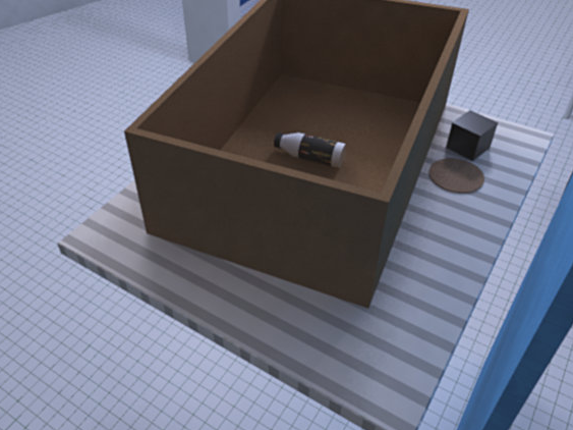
Q: What's the camera depth reading for the coaster at (x=456, y=175)?
A: 109.5 cm
Q: In this image, which is closer: the spot at pixel (x=477, y=185) or the spot at pixel (x=543, y=355)?
A: the spot at pixel (x=543, y=355)
Q: Camera-to-cube at (x=471, y=135) range?
A: 110.3 cm
Q: Tell me the distance from the viewpoint to the bottle at (x=311, y=148).
A: 108.9 cm
